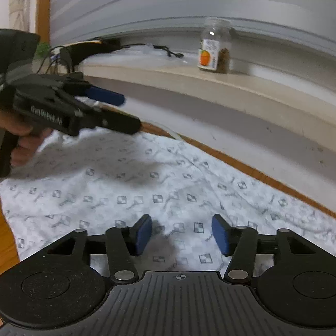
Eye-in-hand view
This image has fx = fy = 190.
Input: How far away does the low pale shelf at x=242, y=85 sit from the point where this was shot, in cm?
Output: It's about 19.7 centimetres away.
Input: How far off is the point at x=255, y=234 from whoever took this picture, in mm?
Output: Depth: 84 millimetres.
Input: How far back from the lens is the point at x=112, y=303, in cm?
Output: Around 4.3 centimetres.
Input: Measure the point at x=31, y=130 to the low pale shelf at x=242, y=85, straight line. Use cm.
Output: roughly 23.3 centimetres
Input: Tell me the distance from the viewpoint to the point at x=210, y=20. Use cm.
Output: About 21.8 centimetres.
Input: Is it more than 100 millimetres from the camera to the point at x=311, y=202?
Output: Yep
